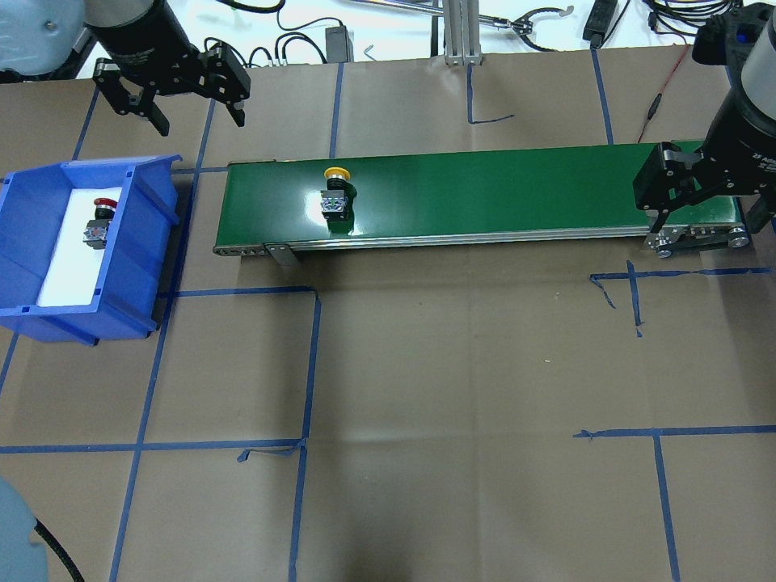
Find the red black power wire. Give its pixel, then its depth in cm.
(654, 107), 100.4 cm
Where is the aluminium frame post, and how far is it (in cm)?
(461, 19), 97.8 cm
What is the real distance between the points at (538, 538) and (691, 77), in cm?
83.6
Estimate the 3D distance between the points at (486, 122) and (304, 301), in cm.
45.1
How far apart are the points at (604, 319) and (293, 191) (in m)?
0.525
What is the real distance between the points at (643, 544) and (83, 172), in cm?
104.0
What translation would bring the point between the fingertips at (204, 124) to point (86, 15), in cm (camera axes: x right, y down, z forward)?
-2.0, -4.1, -18.3
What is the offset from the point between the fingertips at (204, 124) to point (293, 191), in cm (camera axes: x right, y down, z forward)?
4.1, 4.2, 22.0
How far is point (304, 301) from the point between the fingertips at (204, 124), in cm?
31.0
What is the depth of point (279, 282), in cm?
90.6
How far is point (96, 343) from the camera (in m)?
0.873
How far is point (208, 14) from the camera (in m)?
1.293
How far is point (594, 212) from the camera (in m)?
0.842
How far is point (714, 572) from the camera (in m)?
0.703
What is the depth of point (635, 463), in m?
0.764
